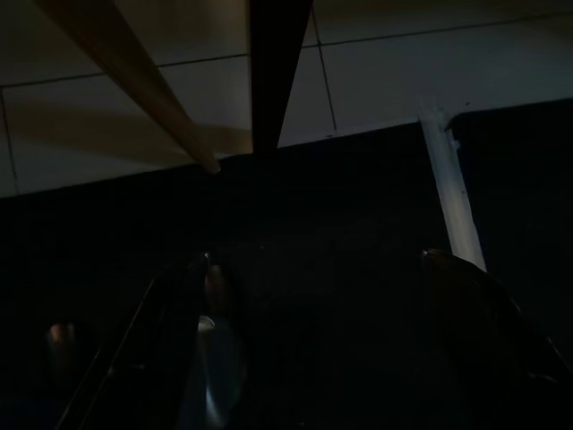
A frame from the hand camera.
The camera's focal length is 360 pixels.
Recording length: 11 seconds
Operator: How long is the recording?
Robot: The recording is 11 seconds long.
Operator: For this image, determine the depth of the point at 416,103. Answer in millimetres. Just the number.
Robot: 721
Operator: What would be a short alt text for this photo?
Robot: Dim gripper view of a dark surface
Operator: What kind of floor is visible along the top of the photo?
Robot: Pale tiles with dark grout lines
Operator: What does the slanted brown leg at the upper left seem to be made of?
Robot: It seems to be made of wood.
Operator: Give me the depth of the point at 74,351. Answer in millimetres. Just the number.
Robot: 604
